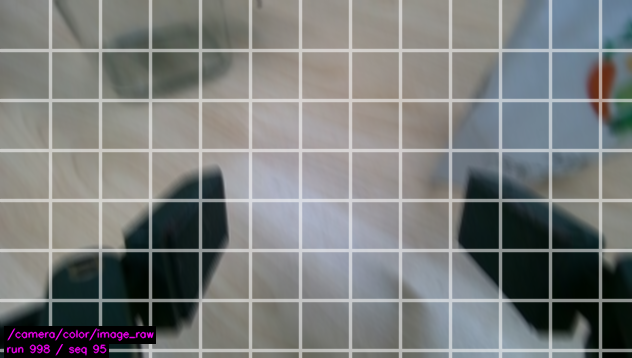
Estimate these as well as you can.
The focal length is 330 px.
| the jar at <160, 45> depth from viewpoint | 160 millimeters |
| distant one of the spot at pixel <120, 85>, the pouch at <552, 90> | the spot at pixel <120, 85> |
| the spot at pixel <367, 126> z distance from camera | 169 millimeters |
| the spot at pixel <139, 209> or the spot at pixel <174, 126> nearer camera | the spot at pixel <139, 209> |
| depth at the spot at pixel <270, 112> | 173 millimeters |
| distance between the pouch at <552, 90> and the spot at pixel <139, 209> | 159 millimeters |
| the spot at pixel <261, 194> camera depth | 142 millimeters |
